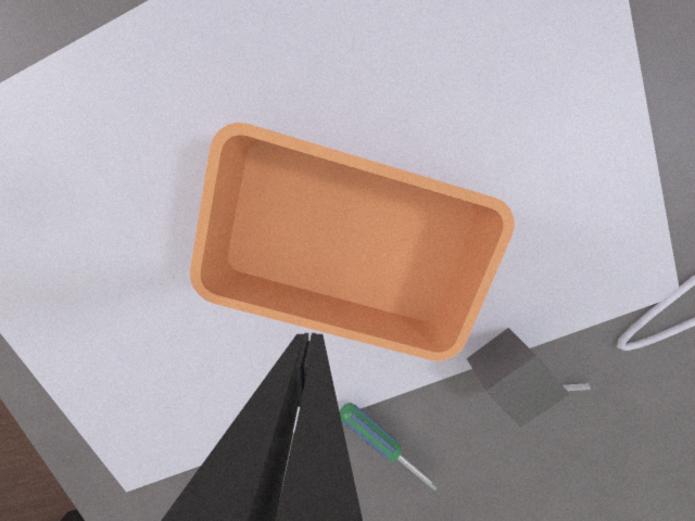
Prompt: I need the actual distance from the cube at (516,378) to the screwdriver at (379,439), not the on-screen one.
Response: 148 millimeters

Prompt: How much deeper does the screwdriver at (379,439) sit in the image than the cube at (516,378)?
Response: 56 millimeters

Prompt: what is distance of the bin at (344,243) to the camera
Response: 295 millimeters

